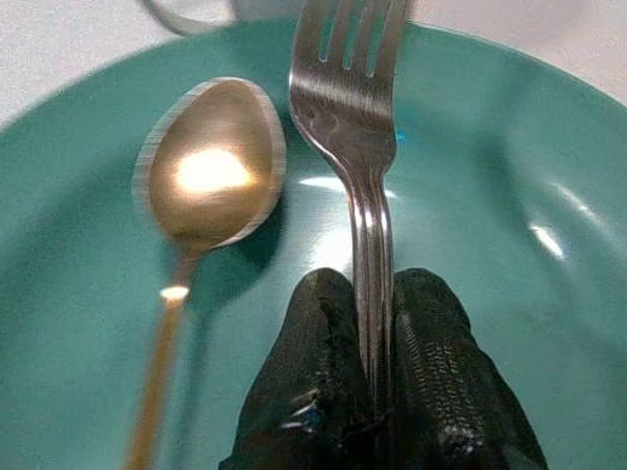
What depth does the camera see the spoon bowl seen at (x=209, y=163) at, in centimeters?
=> 13.3
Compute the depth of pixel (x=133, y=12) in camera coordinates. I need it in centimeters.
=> 20.8
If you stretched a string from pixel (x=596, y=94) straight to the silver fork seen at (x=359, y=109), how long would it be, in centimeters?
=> 7.1
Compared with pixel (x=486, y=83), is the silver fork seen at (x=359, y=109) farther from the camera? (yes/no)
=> No.
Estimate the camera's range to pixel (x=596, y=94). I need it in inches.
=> 5.2
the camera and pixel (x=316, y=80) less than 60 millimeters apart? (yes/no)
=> No.
